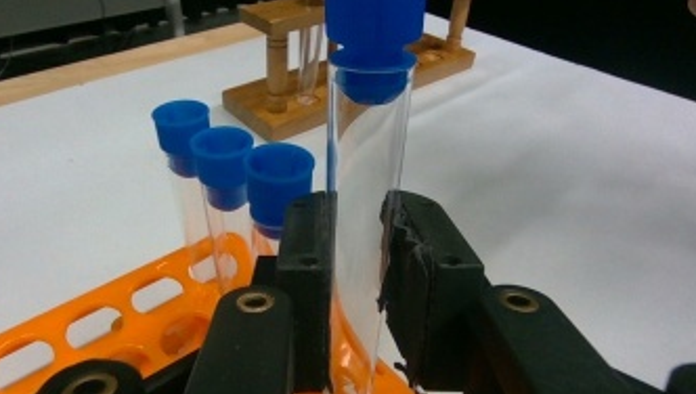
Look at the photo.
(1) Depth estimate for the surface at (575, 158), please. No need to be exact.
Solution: 34cm
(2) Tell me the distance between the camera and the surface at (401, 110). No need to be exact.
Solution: 7cm
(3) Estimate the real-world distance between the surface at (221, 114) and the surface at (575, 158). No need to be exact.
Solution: 27cm
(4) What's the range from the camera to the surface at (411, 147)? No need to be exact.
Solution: 34cm
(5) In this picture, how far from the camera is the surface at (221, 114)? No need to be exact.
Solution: 36cm
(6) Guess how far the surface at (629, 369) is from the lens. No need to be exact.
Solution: 21cm
